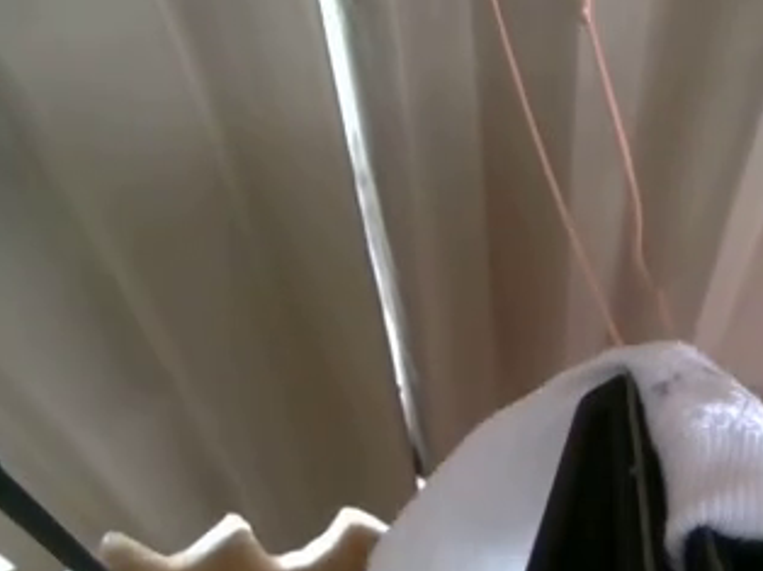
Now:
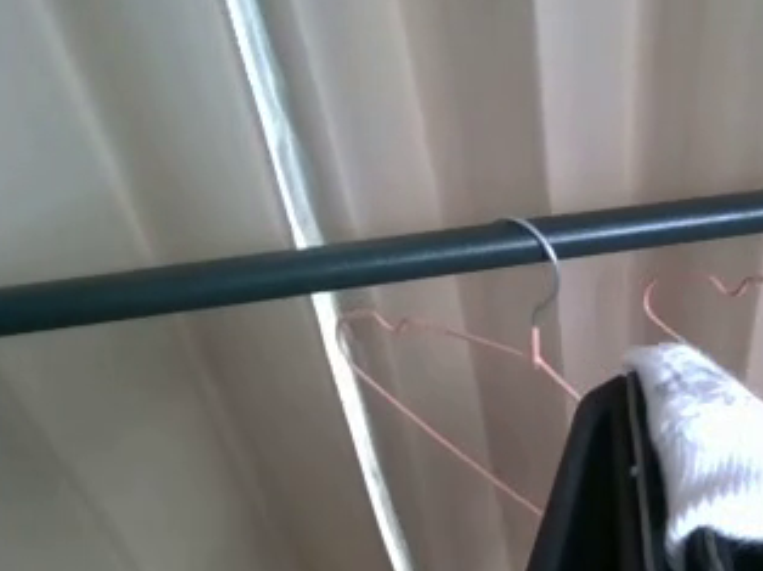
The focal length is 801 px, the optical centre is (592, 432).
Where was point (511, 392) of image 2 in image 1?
[515, 99]
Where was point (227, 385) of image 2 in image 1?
[203, 49]
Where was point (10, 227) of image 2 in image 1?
out of view
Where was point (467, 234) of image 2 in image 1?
out of view
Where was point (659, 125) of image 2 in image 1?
out of view
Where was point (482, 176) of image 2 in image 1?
out of view
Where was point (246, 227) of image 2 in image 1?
out of view
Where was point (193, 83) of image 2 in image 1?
out of view
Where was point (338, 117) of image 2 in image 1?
out of view
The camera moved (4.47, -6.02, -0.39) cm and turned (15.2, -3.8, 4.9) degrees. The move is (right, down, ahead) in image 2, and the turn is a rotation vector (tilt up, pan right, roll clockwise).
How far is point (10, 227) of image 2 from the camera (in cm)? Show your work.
Match in image 1: out of view, so can't triangulate
Depth ~ 56.2 cm
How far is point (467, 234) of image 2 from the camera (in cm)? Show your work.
Match in image 1: out of view, so can't triangulate
Depth ~ 37.9 cm
